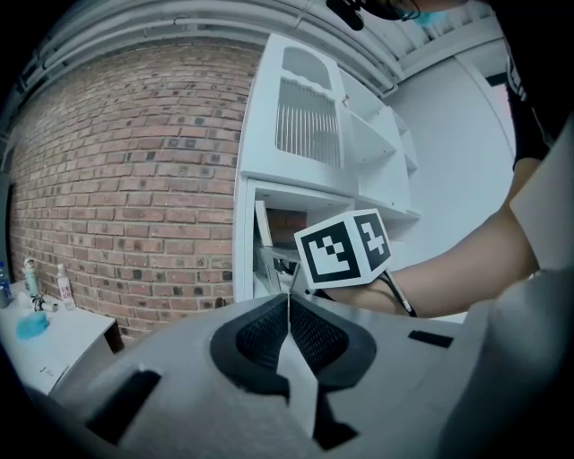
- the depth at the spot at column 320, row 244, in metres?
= 0.127
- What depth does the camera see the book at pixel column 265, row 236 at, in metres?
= 0.253
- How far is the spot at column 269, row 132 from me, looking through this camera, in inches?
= 9.1
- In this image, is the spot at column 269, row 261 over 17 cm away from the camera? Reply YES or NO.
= YES
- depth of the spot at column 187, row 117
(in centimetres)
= 40.2
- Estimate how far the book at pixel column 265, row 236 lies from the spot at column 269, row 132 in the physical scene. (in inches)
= 8.1
